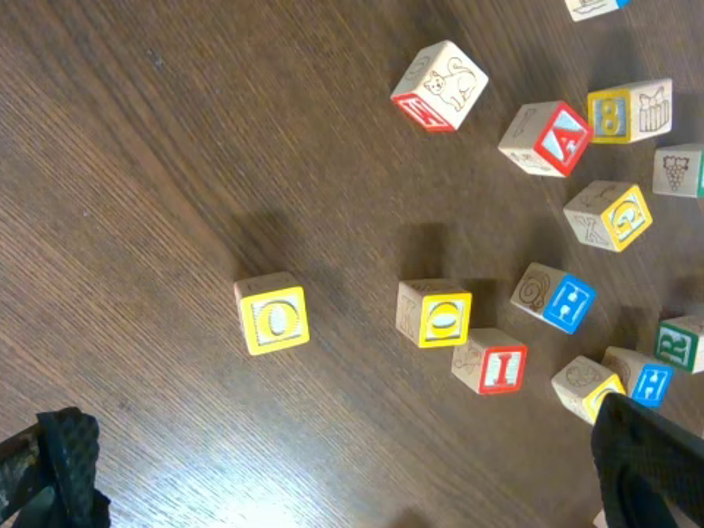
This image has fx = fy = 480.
Prompt: Estimate, in the real 3D scene, the distance from the surface at column 546, row 272 to the surface at column 415, row 338.
Options: 402 mm | 97 mm | 198 mm
Response: 97 mm

Prompt: Looking at this photo, would you say the surface at column 656, row 505 is nearer to the camera than the surface at column 415, row 338?
Options: Yes | No
Response: Yes

Prompt: camera to the surface at column 561, row 470 distance pls
Options: 1081 mm | 216 mm | 633 mm | 370 mm
Response: 370 mm

